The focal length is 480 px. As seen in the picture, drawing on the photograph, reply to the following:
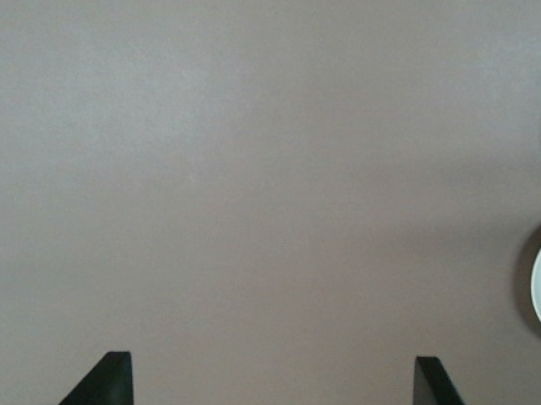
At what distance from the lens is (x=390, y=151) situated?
58.5cm

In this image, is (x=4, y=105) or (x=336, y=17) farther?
(x=4, y=105)

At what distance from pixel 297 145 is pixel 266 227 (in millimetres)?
112

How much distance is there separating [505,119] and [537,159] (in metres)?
0.066

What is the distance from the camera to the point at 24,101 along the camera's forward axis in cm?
60.9

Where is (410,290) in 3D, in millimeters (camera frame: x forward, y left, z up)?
(611, -182, -115)

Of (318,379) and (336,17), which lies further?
(318,379)

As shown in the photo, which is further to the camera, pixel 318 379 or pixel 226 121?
pixel 318 379

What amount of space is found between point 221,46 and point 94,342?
420 mm

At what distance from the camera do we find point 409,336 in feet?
2.036

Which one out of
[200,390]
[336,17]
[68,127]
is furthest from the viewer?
[200,390]

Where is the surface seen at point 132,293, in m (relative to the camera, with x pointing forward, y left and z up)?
(0.639, 0.179, -0.119)

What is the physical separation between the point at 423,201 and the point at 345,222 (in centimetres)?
10.1

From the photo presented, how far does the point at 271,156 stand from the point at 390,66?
7.18 inches

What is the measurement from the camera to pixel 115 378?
14.2 cm

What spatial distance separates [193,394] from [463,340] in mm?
370

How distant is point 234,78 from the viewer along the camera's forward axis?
586 millimetres

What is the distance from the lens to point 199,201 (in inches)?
24.13

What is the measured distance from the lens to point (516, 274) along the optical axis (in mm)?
598

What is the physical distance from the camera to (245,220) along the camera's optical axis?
2.009 feet

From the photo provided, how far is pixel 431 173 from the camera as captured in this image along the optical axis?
586 millimetres

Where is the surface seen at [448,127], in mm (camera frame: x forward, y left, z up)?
(575, -220, 92)

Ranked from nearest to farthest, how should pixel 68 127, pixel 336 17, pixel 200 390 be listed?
pixel 336 17, pixel 68 127, pixel 200 390
